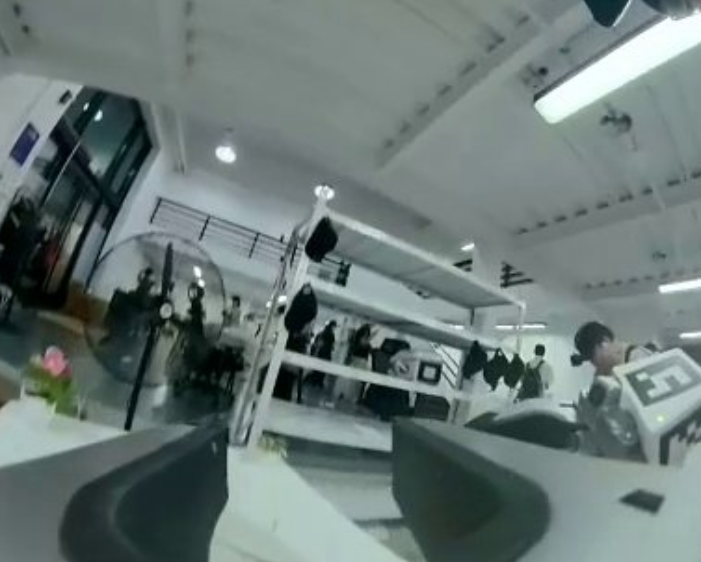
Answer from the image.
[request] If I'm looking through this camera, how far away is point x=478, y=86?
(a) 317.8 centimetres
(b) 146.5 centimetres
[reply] (b) 146.5 centimetres
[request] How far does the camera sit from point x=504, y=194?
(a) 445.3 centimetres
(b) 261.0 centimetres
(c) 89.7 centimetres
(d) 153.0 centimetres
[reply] (b) 261.0 centimetres
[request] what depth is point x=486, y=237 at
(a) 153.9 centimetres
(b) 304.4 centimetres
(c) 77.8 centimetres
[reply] (b) 304.4 centimetres
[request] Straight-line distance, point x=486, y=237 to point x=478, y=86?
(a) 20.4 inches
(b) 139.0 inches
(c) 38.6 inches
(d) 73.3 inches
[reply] (d) 73.3 inches
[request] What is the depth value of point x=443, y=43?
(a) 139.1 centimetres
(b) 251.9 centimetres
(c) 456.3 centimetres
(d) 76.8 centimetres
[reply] (a) 139.1 centimetres
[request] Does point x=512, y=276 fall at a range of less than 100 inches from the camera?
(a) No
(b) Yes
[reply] (a) No
